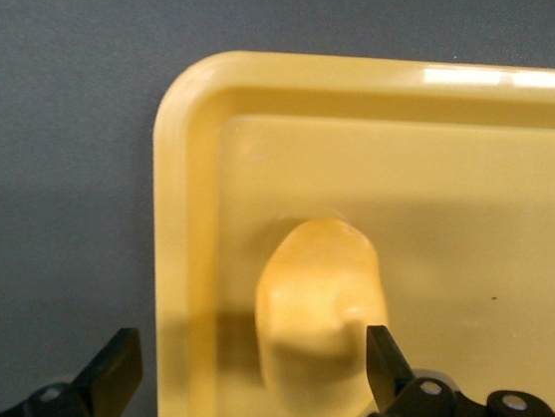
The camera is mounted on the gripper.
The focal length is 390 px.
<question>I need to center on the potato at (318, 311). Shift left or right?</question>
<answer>right</answer>
